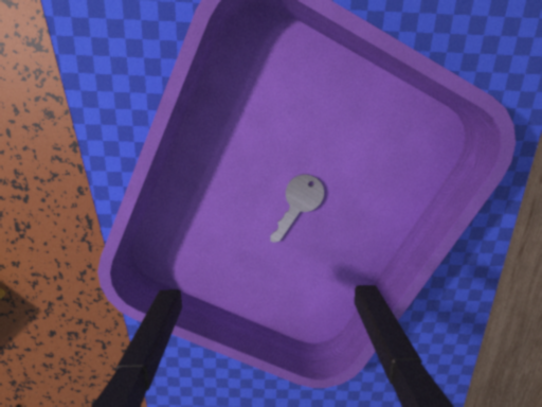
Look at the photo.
Tell me if the key at (299, 201) is nearer to the camera than 5 in. Return a boolean. -> False
Give me the range from the camera to the tray at (273, 127). -> 8.0 in or so.
please estimate depth for the point at (266, 252) -> The depth is 9.0 in.
the depth at the point at (173, 99)? -> I'd say 6.4 in.
distance from camera to the point at (375, 193)? -> 8.5 in.
Tell me the distance between the camera and the point at (480, 140). -> Around 7.5 in.
Find the distance between the point at (320, 384) and the camera. -> About 8.6 in from the camera.
I want to know how far the point at (320, 281) is from the camera. -> That's 9.2 in.
